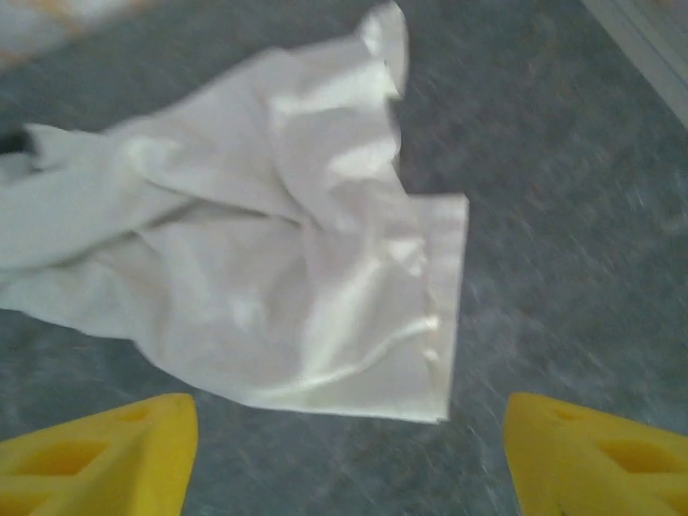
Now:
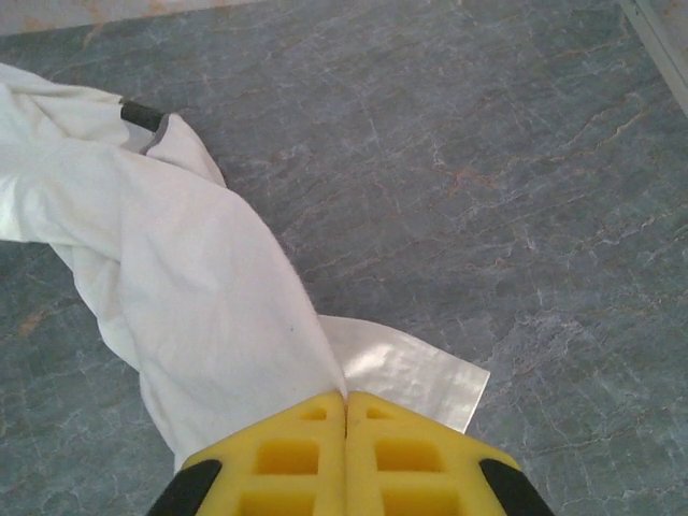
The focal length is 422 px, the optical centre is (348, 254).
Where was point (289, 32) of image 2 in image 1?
[151, 48]
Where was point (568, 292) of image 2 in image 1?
[505, 278]
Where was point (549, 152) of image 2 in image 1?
[458, 113]
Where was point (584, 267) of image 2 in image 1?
[518, 242]
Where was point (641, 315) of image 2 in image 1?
[592, 284]
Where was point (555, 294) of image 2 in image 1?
[491, 283]
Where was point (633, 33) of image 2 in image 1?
out of view
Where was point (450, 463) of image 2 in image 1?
on the gripper
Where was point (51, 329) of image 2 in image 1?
out of view
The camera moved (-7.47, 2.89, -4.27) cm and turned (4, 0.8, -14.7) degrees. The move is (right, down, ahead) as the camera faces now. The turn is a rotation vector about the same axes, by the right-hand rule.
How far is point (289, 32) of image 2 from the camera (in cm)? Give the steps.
Match in image 1: (151, 48)
Lens distortion: small
Without the rotation = (151, 48) rotated by (-4, -0.8, 14.7) degrees = (204, 40)
Shift in x = 204 − 289 = -85 px
Pixels from centre = 204 − 348 = -144 px
Depth = (focal length × move right − pixels from centre × move ahead) ÷ shift = (422 × (-7.47) − (-144) × (-4.27)) ÷ (-85) = (-3152.34 − 614.88) ÷ (-85) = -3767.22 ÷ (-85) = 44.3 cm
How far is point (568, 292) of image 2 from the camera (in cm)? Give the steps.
Match in image 1: (505, 278)
Lens distortion: small
Without the rotation = (505, 278) rotated by (-4, -0.8, 14.7) degrees = (485, 346)
Shift in x = 485 − 568 = -83 px
Pixels from centre = 485 − 348 = 137 px
Depth = (focal length × move right − pixels from centre × move ahead) ÷ shift = (422 × (-7.47) − 137 × (-4.27)) ÷ (-83) = (-3152.34 − (-584.99)) ÷ (-83) = -2567.35 ÷ (-83) = 30.9 cm
